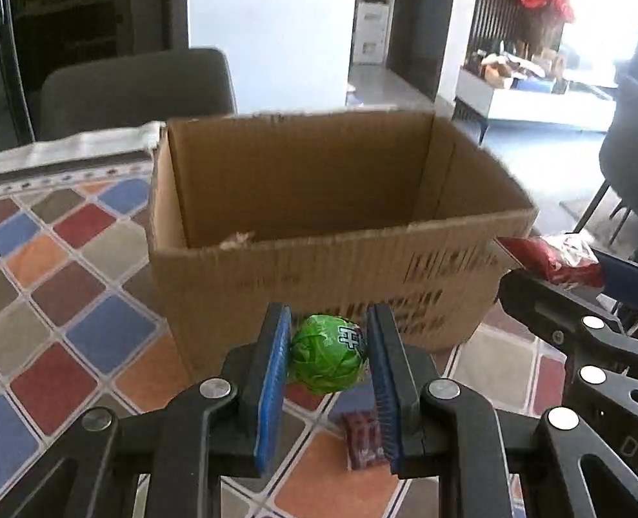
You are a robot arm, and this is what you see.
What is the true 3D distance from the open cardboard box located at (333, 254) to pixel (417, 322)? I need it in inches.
My estimate is 4.1 in.
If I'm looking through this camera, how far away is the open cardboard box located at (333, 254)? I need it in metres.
It's 0.197 m away.
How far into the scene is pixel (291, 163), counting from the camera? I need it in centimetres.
31.7 cm, roughly.
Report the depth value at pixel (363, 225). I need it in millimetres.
Depth: 385 mm.
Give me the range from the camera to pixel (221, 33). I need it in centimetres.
Looks like 115.8 cm.
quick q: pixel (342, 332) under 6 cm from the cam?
No.
